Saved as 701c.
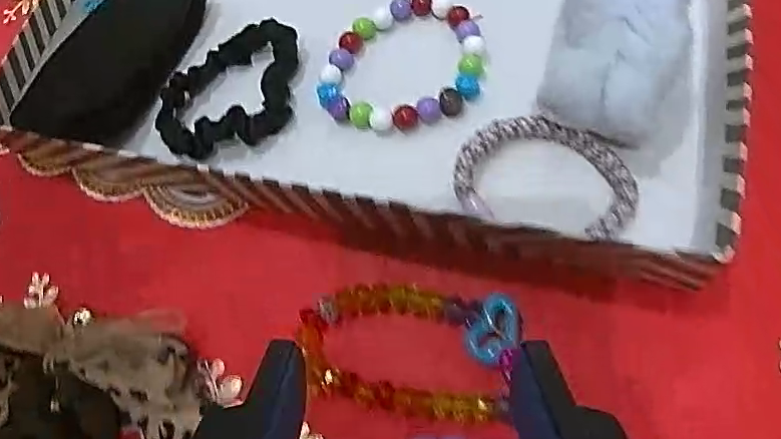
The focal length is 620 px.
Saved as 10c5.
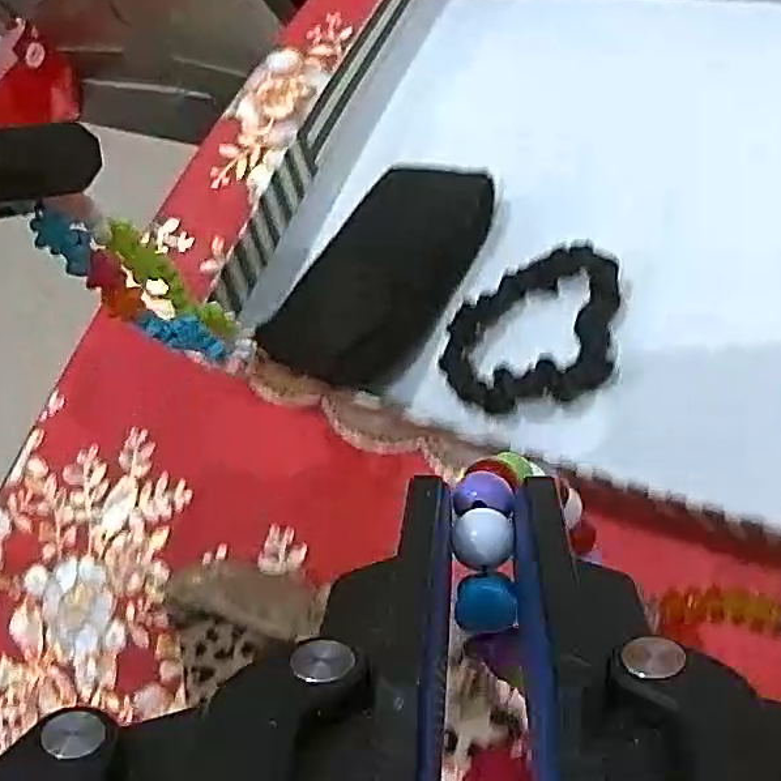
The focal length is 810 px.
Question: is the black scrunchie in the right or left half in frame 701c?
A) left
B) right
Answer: A)

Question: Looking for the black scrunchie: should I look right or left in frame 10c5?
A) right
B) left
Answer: A)

